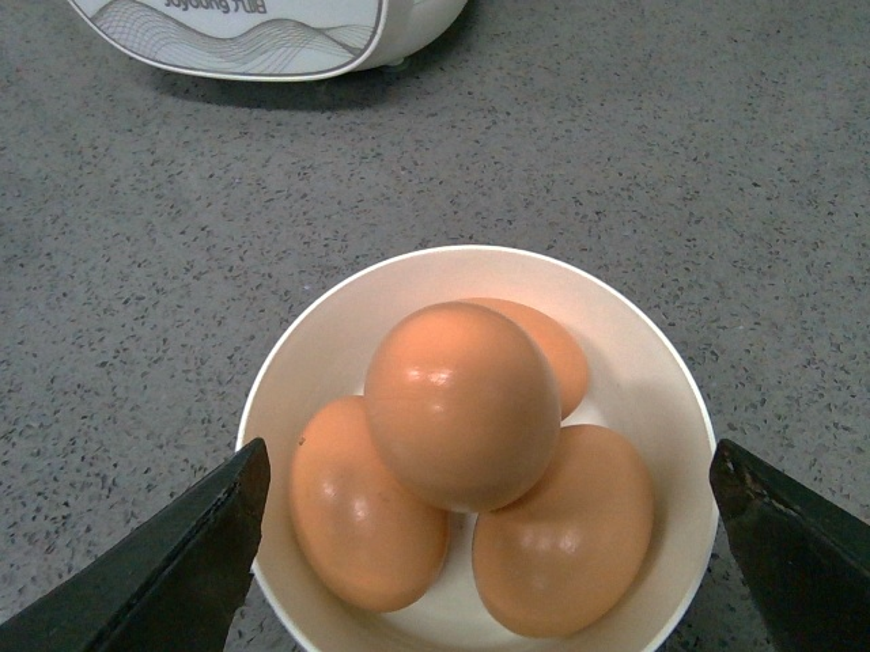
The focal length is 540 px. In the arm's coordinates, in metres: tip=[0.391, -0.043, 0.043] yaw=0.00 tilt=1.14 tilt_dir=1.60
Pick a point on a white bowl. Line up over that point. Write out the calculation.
White bowl: at (645, 394)
Going straight down, the gripper lands at: (477, 469)
Offset right in the picture ≈ 0.047 m
Offset up in the picture ≈ 0.031 m
Picture right, in the arm's axes = (cos(yaw), sin(yaw)) = (cos(0.00), sin(0.00)) = (1.000, 0.000)
Picture up, in the arm's axes = (-sin(yaw), cos(yaw)) = (0.000, 1.000)
Move = offset right * picture right + offset up * picture up = 0.047 * (1.000, 0.000) + 0.031 * (0.000, 1.000) = (0.047, 0.031) m
Target = tip + move = (0.391, -0.043) + (0.047, 0.031) = (0.438, -0.012) m
Distance to move = sqrt(0.047^2 + 0.031^2) = 0.056 m
Lined up before the move (within 0.02 m)? 0.056 >= 0.02, so no
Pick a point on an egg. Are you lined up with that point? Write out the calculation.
Egg: at (558, 556)
Going straight down, the gripper lands at: (477, 469)
Offset right in the picture ≈ 0.018 m
Offset up in the picture ≈ -0.010 m
Picture right, in the arm's axes = (cos(yaw), sin(yaw)) = (cos(0.00), sin(0.00)) = (1.000, 0.000)
Picture up, in the arm's axes = (-sin(yaw), cos(yaw)) = (0.000, 1.000)
Move = offset right * picture right + offset up * picture up = 0.018 * (1.000, 0.000) + (-0.010) * (0.000, 1.000) = (0.018, -0.010) m
Target = tip + move = (0.391, -0.043) + (0.018, -0.010) = (0.409, -0.053) m
Distance to move = sqrt(0.018^2 + (-0.010)^2) = 0.021 m
Lined up (within 0.02 m)? 0.021 >= 0.02, so no
